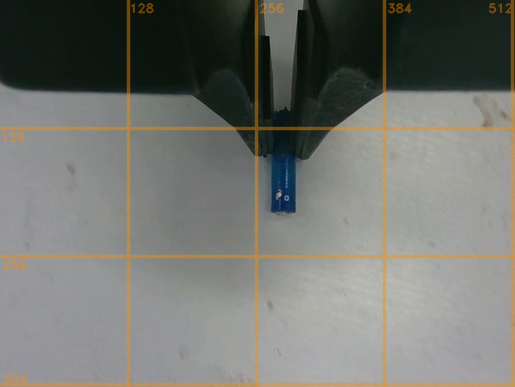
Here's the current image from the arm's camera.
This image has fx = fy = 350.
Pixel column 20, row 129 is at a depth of 6.2 in.
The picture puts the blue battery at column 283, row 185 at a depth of 5.5 in.
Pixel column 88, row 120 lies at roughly 6.2 in from the camera.
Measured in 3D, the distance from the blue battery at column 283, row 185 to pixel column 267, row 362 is 2.7 in.
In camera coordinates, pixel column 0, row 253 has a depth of 5.9 in.
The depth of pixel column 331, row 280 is 5.4 in.
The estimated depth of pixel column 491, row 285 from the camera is 5.3 in.
